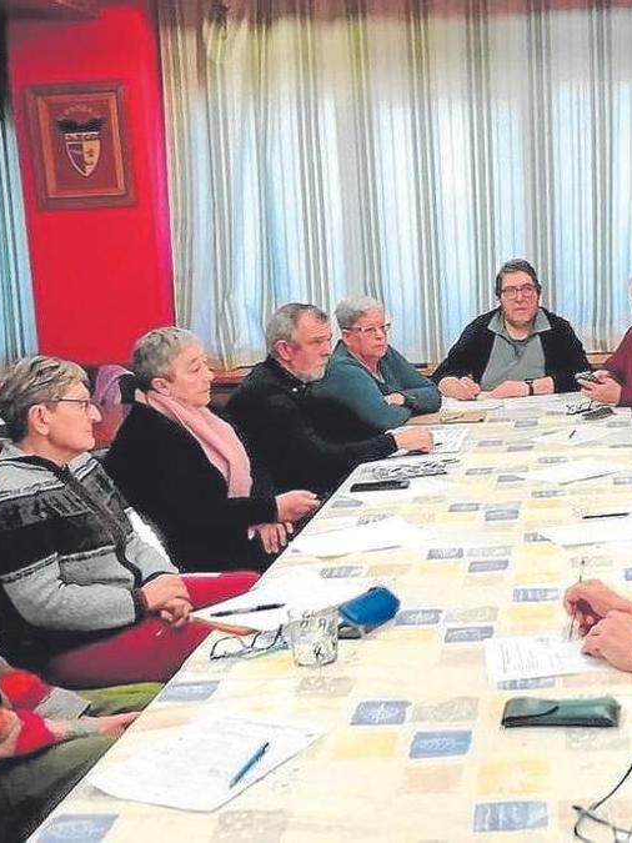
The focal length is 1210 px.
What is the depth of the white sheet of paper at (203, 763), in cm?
154.9
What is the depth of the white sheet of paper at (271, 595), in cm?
222.9
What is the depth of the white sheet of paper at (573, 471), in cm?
332.2
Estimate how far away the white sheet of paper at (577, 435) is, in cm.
389.6
